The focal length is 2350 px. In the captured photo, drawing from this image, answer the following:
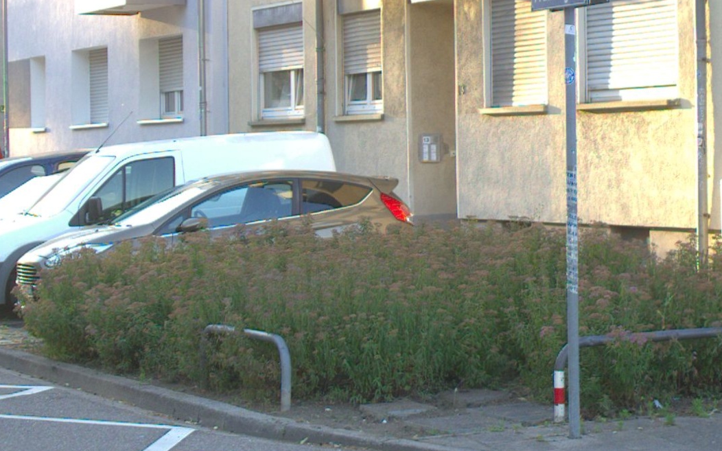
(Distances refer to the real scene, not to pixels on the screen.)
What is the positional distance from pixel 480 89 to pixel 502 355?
39.5 ft

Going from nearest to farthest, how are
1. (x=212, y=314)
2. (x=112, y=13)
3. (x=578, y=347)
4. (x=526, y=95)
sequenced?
(x=578, y=347) < (x=212, y=314) < (x=526, y=95) < (x=112, y=13)

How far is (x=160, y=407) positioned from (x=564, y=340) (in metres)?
2.75

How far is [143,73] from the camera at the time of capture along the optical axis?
38.9 m

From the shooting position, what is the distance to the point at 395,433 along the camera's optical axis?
528 inches

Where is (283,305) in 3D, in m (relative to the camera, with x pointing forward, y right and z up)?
(15.22, -0.50, -0.52)

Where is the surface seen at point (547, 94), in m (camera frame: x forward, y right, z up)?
(25.87, 2.05, 1.43)

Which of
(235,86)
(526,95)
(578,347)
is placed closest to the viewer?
(578,347)

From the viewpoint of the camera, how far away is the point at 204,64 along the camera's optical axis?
35879 millimetres

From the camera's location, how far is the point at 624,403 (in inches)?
552

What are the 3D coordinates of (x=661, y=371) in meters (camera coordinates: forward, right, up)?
(14.15, 1.80, -0.87)

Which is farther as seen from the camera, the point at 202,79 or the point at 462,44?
the point at 202,79

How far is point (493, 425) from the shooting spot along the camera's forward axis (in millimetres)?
13610

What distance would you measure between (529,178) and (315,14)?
7.00 meters

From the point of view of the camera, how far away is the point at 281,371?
14968 millimetres

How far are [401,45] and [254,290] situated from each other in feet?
45.6

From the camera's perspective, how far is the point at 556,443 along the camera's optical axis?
13058 mm

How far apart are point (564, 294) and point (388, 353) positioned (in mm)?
1216

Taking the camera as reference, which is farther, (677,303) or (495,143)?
(495,143)

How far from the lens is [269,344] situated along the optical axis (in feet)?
49.9

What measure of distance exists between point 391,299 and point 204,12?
70.1 ft

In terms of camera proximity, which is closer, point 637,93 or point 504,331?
point 504,331

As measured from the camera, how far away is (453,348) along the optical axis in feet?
49.7
